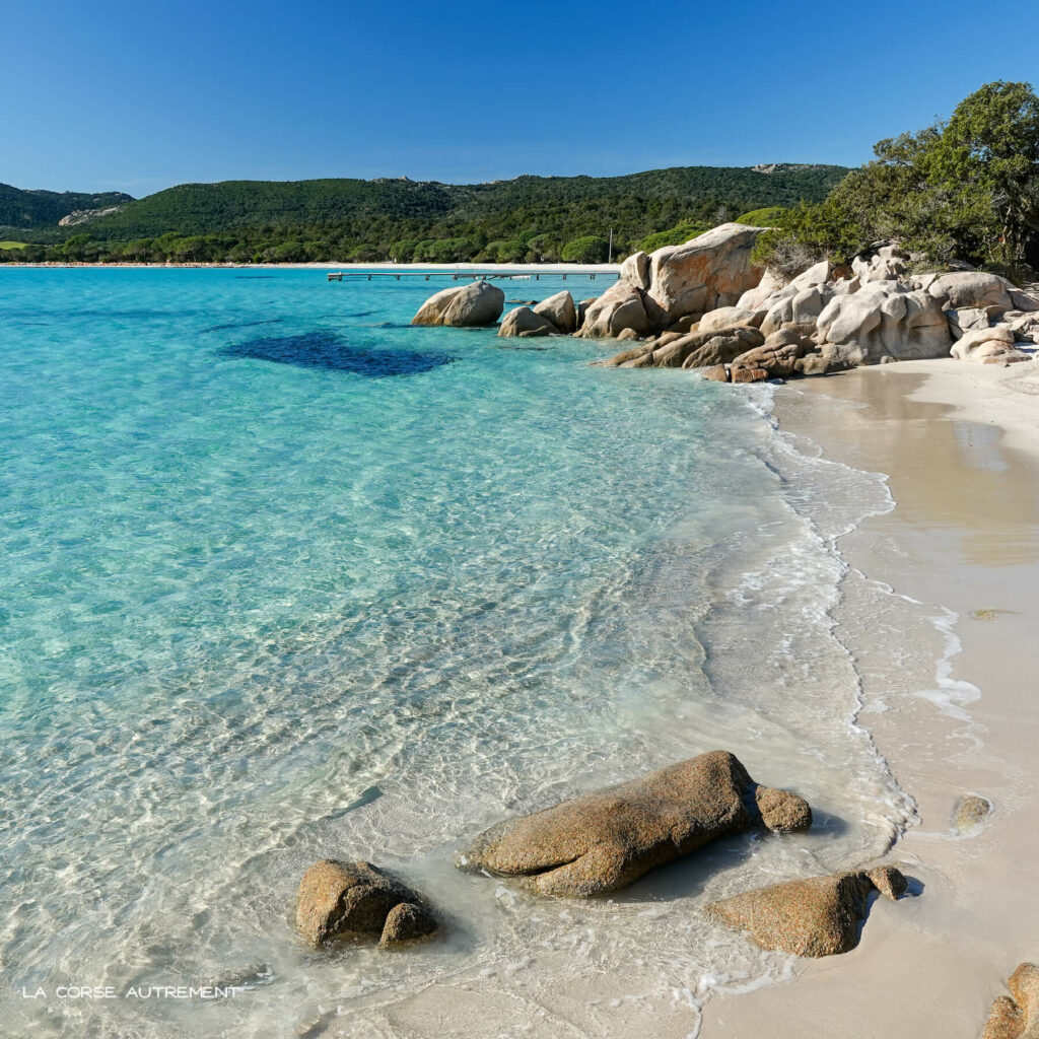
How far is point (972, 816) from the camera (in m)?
4.023
